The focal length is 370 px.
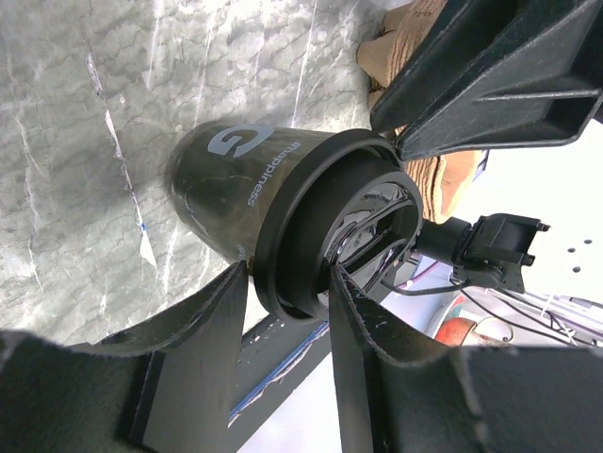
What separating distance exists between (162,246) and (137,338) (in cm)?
14.2

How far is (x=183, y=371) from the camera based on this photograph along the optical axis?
7.1cm

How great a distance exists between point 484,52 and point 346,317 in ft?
0.371

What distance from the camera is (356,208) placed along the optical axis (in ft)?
0.459

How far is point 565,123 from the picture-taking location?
0.515ft

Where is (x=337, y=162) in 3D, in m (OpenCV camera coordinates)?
(0.014, -0.025, 0.140)

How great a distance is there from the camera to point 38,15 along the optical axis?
0.133 m

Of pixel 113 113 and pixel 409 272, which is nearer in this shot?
pixel 113 113

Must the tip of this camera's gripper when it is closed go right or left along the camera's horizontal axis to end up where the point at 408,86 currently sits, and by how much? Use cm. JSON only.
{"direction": "right", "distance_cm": 5.4}

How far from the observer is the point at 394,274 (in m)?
0.519

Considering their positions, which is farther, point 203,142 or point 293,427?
point 293,427

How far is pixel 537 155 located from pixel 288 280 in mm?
665

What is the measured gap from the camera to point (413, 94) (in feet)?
0.544

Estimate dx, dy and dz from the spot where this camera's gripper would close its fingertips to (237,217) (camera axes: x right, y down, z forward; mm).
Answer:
(-19, -22, 0)

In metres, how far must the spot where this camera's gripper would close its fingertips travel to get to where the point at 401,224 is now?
0.061

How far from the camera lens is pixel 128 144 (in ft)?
0.571

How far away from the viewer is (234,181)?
15.6 cm

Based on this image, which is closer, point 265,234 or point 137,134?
point 265,234

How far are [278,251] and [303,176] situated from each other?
0.093ft

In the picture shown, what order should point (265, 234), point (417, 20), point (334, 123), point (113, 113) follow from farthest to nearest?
point (334, 123) > point (417, 20) > point (113, 113) > point (265, 234)

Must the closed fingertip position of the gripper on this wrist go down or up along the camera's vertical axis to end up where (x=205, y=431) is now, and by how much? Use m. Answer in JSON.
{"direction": "down", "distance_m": 0.031}

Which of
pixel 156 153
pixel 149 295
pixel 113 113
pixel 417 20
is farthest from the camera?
pixel 417 20

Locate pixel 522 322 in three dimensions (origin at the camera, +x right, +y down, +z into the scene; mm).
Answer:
(448, 188, 736)

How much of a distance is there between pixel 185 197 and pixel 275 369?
23.0cm

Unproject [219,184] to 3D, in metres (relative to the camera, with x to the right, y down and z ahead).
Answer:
(-0.036, -0.019, 0.162)

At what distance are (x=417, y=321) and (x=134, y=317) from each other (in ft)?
2.037

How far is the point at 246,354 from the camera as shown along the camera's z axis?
0.309m
